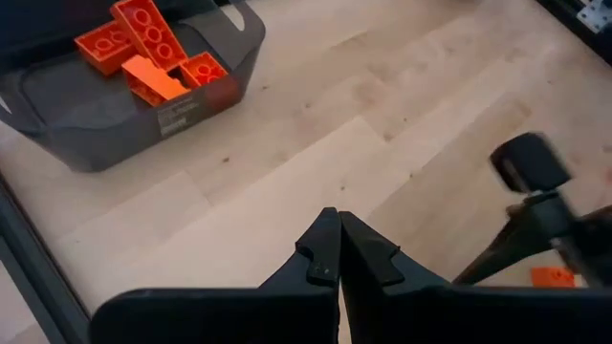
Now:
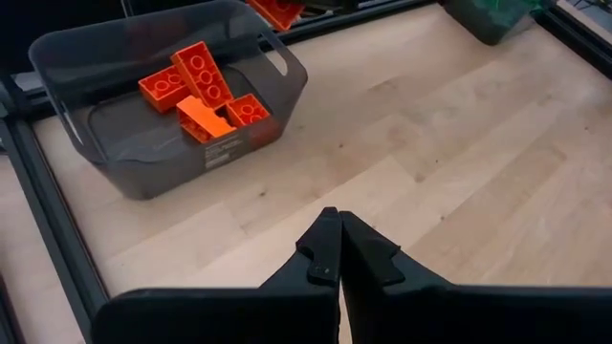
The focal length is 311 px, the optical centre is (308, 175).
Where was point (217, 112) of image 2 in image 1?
[170, 73]
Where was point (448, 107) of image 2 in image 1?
[418, 63]
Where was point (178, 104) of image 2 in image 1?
[123, 65]
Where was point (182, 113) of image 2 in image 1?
[129, 75]
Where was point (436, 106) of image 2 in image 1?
[405, 62]
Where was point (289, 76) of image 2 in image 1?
[246, 32]
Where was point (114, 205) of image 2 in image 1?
[60, 180]
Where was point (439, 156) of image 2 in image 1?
[408, 114]
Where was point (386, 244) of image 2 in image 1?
on the gripper
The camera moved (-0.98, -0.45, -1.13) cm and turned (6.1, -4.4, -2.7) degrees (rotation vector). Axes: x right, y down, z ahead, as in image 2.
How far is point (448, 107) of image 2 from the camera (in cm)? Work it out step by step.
Match in image 1: (418, 63)
Lens distortion: small
With the camera's turn undone = (418, 63) rotated by (-6.1, 4.4, 2.7) degrees = (446, 102)
Parallax in y = 102 - 107 = -5 px, too small to triangulate
Depth: about 44.2 cm
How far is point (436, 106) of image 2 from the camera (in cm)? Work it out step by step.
Match in image 1: (405, 62)
Lens distortion: small
With the camera's turn undone = (405, 62) rotated by (-6.1, 4.4, 2.7) degrees = (433, 101)
Parallax in y = 101 - 106 = -5 px, too small to triangulate
Depth: about 43.8 cm
